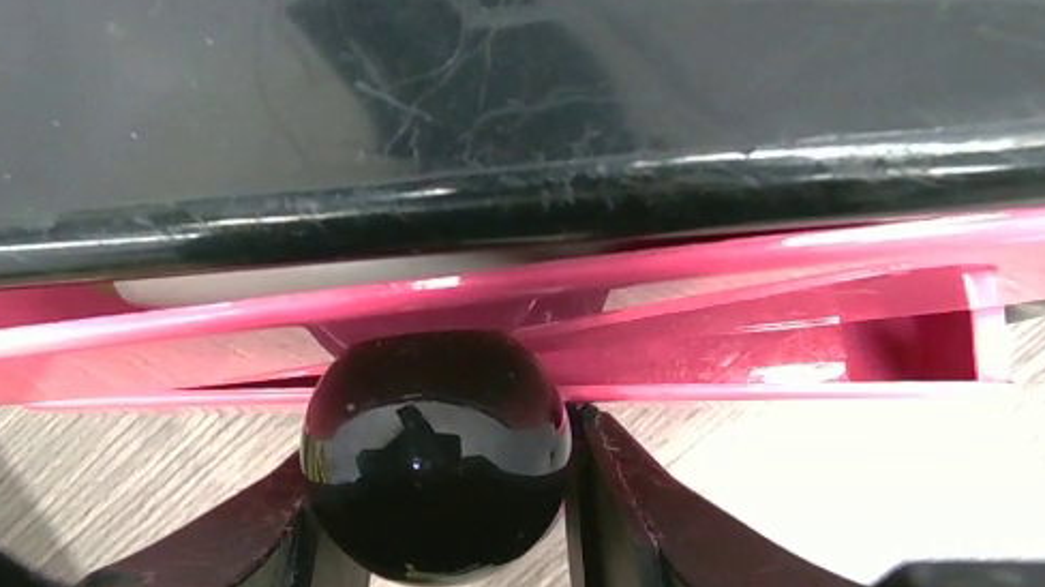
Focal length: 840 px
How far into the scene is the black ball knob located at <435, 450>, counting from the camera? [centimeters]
The black ball knob located at <435, 450> sits about 11 centimeters away.
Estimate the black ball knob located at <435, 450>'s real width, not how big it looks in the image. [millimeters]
Around 36 millimeters, I'd say.
